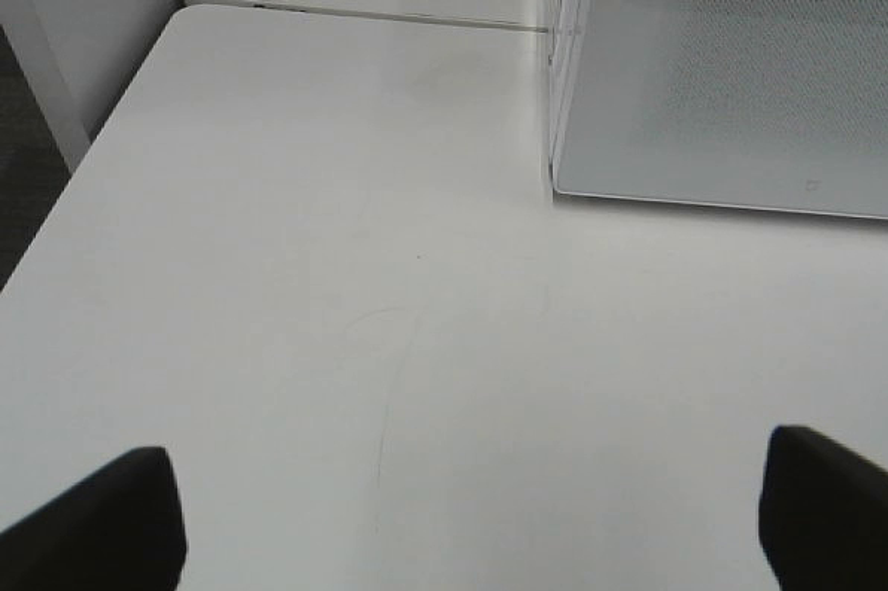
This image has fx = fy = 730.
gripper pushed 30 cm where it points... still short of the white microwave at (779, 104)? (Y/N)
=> Y
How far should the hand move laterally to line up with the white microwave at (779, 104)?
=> Right by 20.3 cm
